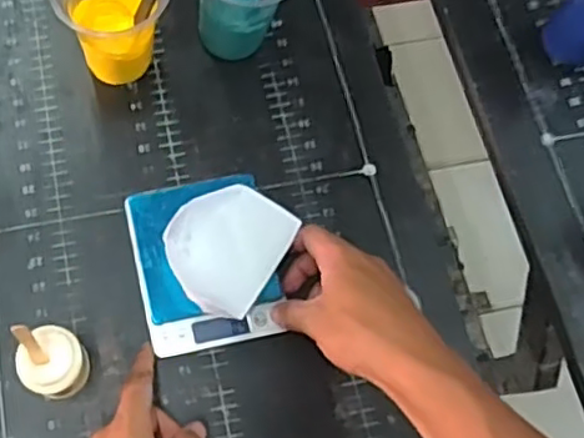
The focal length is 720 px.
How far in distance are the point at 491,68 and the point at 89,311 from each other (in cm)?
40.6

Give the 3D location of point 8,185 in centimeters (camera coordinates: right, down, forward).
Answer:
(-23.1, -2.6, 55.5)

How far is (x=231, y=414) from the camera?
1.792 ft

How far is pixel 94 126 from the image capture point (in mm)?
585

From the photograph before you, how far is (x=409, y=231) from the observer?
1.991 feet

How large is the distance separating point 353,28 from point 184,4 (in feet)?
0.51

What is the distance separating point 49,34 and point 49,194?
146 mm

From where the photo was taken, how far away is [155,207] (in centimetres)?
55.7

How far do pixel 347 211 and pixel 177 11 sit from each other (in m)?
0.23

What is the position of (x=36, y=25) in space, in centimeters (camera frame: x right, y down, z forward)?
(-22.5, -17.0, 59.3)

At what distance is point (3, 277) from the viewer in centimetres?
53.8

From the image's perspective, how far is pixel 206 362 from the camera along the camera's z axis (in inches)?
21.68

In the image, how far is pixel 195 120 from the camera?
0.60 m

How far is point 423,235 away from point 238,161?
0.513 ft

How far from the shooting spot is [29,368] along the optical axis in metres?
0.47

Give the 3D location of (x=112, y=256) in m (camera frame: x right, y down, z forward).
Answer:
(-0.143, 0.029, 0.560)

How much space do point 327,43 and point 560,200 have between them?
9.06 inches

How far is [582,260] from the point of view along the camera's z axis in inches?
24.55
